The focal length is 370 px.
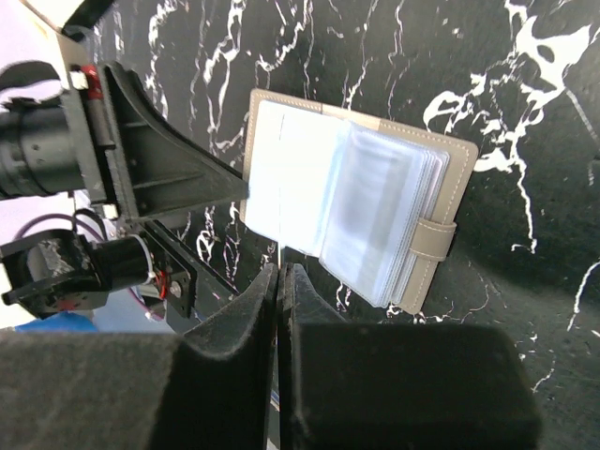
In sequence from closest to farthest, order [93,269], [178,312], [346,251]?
[346,251] → [93,269] → [178,312]

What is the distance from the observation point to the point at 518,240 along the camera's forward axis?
178mm

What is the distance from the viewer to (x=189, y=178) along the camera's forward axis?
25.8 cm

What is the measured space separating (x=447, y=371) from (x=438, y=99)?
18.8 centimetres

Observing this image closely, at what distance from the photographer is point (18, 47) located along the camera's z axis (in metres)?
0.52

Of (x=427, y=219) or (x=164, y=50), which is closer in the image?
(x=427, y=219)

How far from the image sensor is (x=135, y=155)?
241 millimetres

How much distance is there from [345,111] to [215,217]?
180 millimetres

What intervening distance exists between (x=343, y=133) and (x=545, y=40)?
0.11 m

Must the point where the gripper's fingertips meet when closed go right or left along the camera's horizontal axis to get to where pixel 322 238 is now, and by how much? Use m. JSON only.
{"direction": "right", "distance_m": 0.022}

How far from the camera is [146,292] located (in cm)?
48.2

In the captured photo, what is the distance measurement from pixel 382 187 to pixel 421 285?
0.06 meters

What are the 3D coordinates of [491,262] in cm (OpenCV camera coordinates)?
(9.8, 1.7, 18.8)

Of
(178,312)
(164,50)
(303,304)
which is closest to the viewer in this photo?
(303,304)

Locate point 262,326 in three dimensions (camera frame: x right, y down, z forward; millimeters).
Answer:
(-8, 22, 83)

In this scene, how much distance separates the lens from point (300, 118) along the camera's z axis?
0.780ft

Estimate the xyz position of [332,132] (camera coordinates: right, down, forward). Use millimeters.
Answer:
(19, -59, 227)

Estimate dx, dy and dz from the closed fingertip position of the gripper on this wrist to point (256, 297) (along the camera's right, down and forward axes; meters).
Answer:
(-0.004, 0.002, -0.048)

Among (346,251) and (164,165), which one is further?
(164,165)

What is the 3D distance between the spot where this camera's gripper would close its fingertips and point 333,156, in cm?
10.5

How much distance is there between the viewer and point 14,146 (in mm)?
224

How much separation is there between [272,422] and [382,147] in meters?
0.29

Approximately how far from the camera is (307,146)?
239mm

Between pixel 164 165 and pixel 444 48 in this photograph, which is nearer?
pixel 444 48

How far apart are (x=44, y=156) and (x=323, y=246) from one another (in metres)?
0.19

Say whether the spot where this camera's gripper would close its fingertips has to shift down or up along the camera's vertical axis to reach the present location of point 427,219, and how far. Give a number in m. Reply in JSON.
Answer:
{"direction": "up", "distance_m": 0.021}

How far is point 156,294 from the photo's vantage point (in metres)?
0.47
